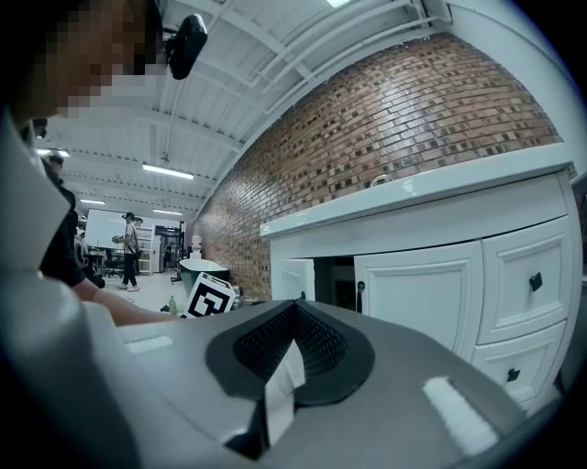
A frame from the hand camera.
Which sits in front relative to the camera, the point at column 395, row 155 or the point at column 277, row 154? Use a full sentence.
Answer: In this photo, of the point at column 395, row 155 and the point at column 277, row 154, the one closer to the camera is the point at column 395, row 155.
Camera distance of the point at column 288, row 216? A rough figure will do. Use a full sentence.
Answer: Judging by eye, the point at column 288, row 216 is 18 inches from the camera.
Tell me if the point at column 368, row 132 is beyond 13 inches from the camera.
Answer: Yes
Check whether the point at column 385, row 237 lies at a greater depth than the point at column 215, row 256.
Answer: No
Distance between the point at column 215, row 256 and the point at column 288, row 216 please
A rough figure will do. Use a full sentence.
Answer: From the point at column 215, row 256 to the point at column 288, row 216 it is 108 inches.
